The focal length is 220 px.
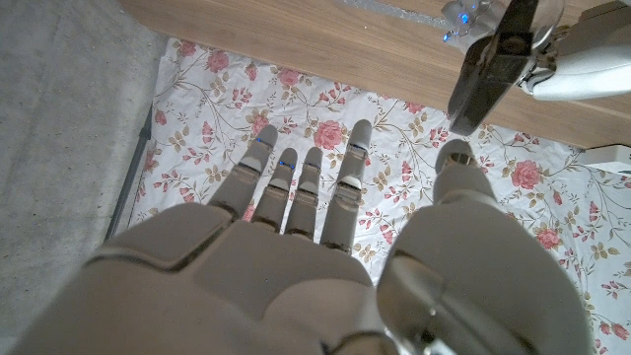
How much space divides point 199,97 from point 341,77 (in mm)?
401

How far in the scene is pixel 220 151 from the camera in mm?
626

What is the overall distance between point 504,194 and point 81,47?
43.71 inches

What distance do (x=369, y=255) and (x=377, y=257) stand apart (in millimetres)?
24

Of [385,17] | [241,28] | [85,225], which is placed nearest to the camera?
[385,17]

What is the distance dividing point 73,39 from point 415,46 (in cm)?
70.9

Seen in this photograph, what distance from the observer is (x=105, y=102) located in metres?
0.56

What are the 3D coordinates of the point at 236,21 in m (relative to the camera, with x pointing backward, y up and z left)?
(-0.488, 0.338, 0.186)

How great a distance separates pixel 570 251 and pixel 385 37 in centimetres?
77.1

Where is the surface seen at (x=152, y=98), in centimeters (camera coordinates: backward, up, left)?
(-63.8, 23.4, 48.6)

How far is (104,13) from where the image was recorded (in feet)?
1.66

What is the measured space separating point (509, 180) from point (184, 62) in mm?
979

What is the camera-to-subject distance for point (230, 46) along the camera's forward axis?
1.924ft

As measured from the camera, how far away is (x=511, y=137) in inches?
25.11

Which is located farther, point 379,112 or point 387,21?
point 379,112

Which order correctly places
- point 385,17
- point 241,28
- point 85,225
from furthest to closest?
1. point 85,225
2. point 241,28
3. point 385,17

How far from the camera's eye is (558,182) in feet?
2.10

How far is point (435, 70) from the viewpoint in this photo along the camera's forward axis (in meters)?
0.48

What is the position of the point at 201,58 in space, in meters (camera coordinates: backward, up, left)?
(-0.621, 0.331, 0.333)

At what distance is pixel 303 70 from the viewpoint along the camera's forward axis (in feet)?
2.00

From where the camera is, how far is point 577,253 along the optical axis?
63.5 cm

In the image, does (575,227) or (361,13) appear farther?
(575,227)

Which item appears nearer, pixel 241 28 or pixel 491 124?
pixel 241 28
